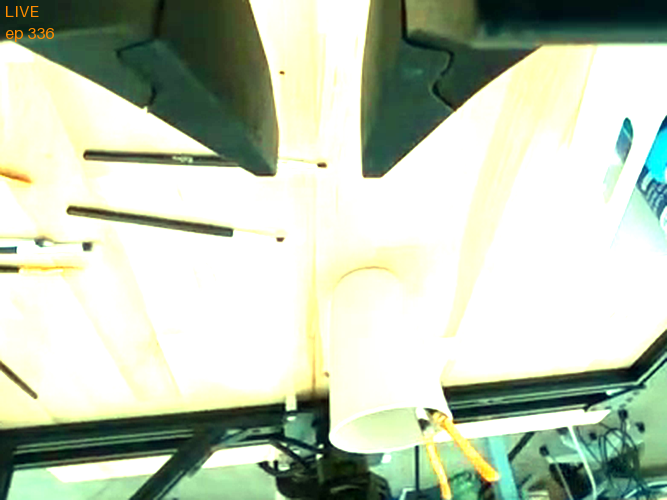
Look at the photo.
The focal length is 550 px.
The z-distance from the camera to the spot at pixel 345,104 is 31 centimetres.
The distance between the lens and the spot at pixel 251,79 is 9 centimetres.
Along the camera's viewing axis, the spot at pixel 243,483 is 343 centimetres out.
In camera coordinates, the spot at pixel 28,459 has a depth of 62 centimetres.
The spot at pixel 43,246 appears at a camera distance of 38 centimetres.
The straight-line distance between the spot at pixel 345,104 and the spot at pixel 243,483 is 351 centimetres.
